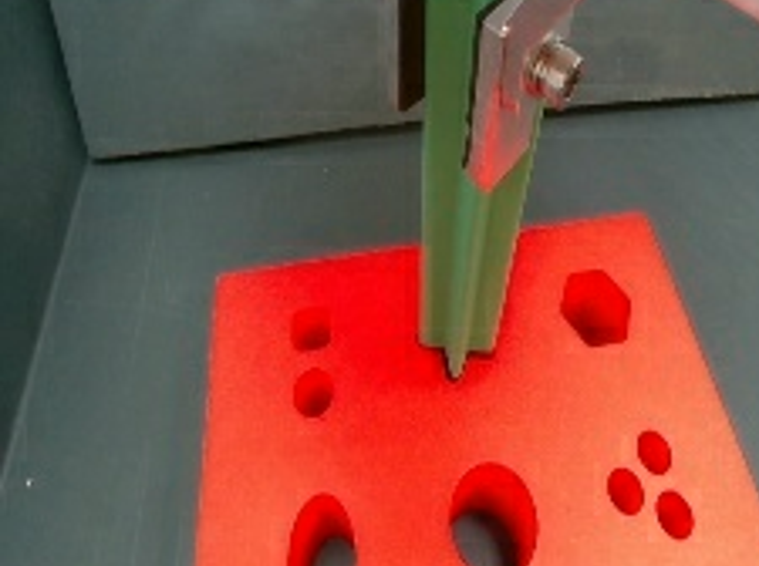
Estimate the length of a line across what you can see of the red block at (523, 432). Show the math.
Actual span ≈ 23.1 cm
Edge pixels: (207, 432), (730, 432)
Apparent span = 730 − 207 = 523 px
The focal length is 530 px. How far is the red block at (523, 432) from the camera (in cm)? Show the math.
Depth = focal length × actual span / apparent span = 530 × 23.1 / 523 = 23.4 cm
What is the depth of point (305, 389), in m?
0.246
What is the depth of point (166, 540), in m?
0.253
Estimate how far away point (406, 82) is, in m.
0.141
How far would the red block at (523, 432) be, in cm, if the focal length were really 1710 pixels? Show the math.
Depth = focal length × actual span / apparent span = 1710 × 23.1 / 523 = 75.5 cm
